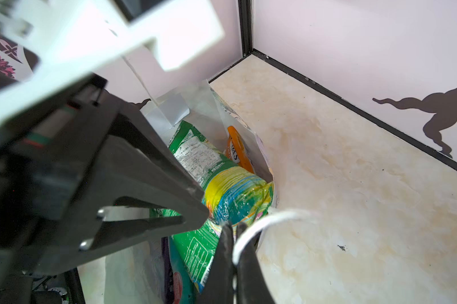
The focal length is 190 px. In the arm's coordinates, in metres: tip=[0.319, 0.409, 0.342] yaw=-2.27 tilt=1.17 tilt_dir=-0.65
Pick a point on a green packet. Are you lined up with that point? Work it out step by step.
Green packet: pixel (199, 158)
Going straight down, the gripper lands at: (253, 279)
Gap right in the image ≈ -0.047 m
Gap up in the image ≈ 0.094 m
Image right, in the arm's axes = (cos(yaw), sin(yaw)) = (cos(-2.27), sin(-2.27)) = (-0.644, -0.765)
Image up, in the arm's axes = (-sin(yaw), cos(yaw)) = (0.765, -0.644)
Move = gap right × image right + gap up × image up = -0.047 × (-0.644, -0.765) + 0.094 × (0.765, -0.644) = (0.102, -0.025) m
Goal = tip + move = (0.319, 0.409) + (0.102, -0.025) = (0.421, 0.384) m
Length of the move = √(0.102² + (-0.025)²) = 0.105 m
Lined up (within 0.02 m)? 0.105 ≥ 0.02, so no
